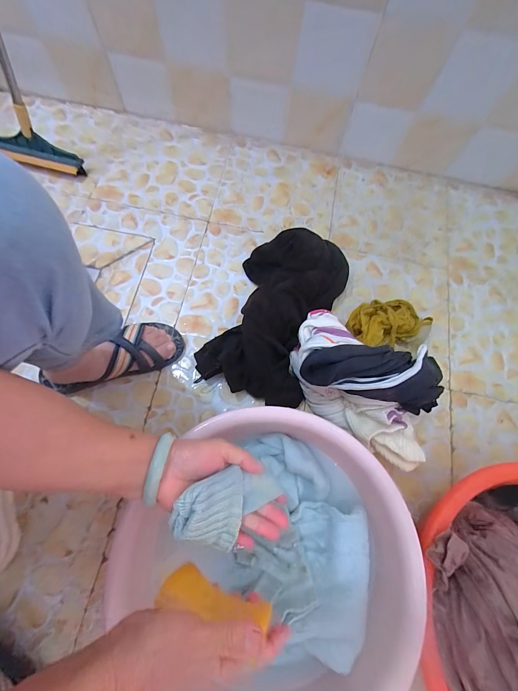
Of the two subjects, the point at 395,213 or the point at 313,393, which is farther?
the point at 395,213

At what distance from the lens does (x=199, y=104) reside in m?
0.749

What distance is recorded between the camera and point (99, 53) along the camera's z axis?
2.245ft

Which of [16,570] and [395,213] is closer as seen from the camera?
[16,570]

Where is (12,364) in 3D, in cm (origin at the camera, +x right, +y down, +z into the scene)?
(-20.4, 1.6, 24.6)

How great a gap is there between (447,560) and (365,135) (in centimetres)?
87.0

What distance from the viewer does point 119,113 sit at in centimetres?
80.1

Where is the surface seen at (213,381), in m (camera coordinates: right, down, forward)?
(-0.093, 0.073, 0.606)

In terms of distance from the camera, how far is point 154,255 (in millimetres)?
686

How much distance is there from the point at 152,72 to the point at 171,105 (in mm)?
73

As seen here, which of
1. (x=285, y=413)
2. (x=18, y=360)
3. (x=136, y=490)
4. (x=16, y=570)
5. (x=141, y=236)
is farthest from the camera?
(x=141, y=236)

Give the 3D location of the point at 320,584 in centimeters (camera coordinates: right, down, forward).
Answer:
(8.7, 33.7, 42.1)

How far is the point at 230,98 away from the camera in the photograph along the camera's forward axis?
0.702 m

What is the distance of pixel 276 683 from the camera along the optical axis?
39.5 cm

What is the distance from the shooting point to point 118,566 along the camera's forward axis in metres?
0.502

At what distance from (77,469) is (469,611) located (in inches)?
19.94

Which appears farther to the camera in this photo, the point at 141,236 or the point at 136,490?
the point at 141,236

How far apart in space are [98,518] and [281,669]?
360 millimetres

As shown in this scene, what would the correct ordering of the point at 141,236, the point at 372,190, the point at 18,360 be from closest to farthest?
the point at 18,360 < the point at 141,236 < the point at 372,190

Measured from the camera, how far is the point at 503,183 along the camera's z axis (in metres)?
0.781

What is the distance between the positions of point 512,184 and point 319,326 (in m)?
0.712

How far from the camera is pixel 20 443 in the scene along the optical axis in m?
0.240

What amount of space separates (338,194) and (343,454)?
63.9 cm
